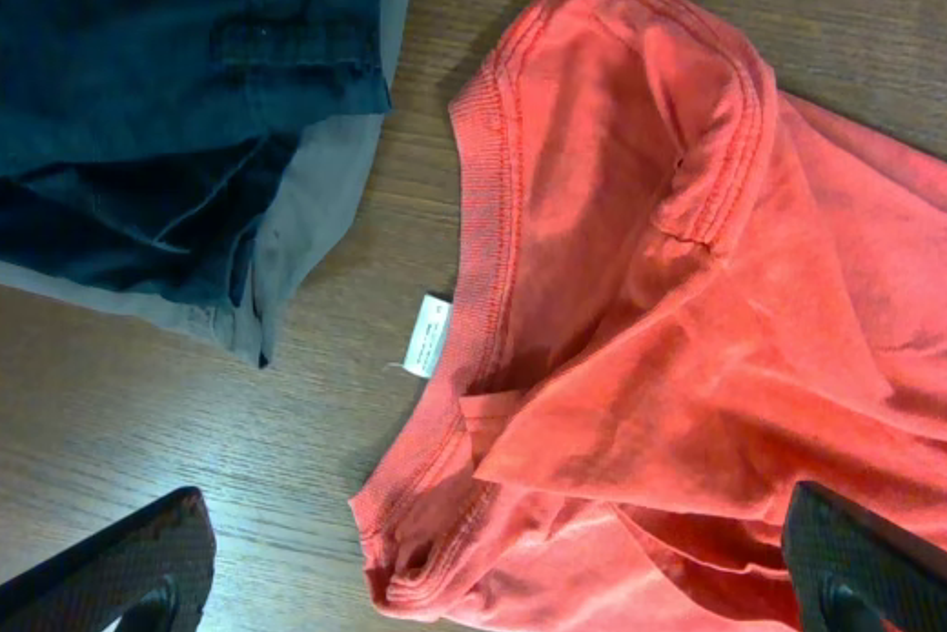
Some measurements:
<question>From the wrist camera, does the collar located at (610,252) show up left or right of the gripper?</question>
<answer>Right</answer>
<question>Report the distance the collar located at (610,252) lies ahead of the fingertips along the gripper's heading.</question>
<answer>5.2 in</answer>
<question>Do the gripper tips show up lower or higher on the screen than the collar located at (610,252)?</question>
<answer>Lower</answer>
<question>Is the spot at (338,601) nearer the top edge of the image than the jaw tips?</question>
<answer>No</answer>
